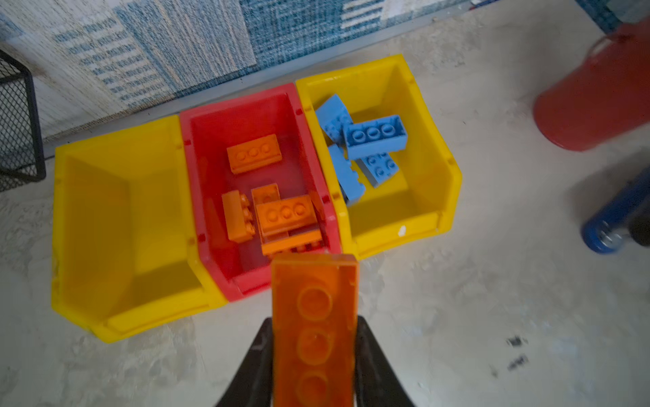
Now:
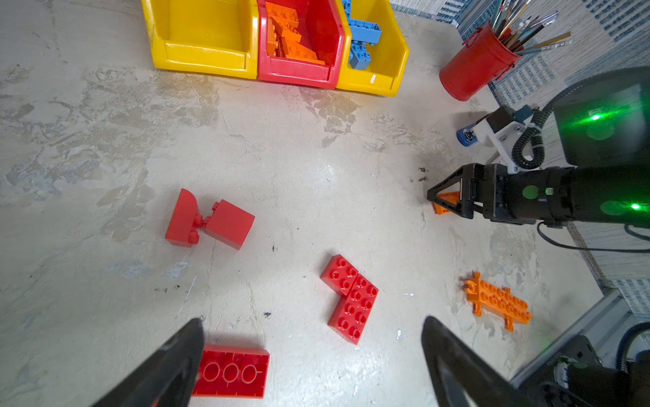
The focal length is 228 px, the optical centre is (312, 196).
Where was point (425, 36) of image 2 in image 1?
[497, 41]
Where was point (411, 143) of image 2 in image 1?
[488, 293]
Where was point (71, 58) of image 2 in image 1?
[47, 335]
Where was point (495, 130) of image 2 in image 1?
moved
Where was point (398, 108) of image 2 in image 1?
[457, 226]
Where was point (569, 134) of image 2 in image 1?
moved
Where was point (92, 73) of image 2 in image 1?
[66, 348]
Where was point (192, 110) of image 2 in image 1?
[167, 360]
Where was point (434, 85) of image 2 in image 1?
[525, 141]
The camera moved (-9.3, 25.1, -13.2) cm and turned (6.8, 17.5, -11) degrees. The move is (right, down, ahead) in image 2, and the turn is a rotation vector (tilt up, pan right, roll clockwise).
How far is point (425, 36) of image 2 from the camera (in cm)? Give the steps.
Same point in image 1: (497, 41)
Lens distortion: small, but non-square pixels can throw off triangulation
Depth by eye ~ 57.4 cm
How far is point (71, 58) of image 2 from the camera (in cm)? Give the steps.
Same point in image 1: (47, 335)
Lens distortion: small, but non-square pixels can throw off triangulation
Depth by eye ~ 26.3 cm
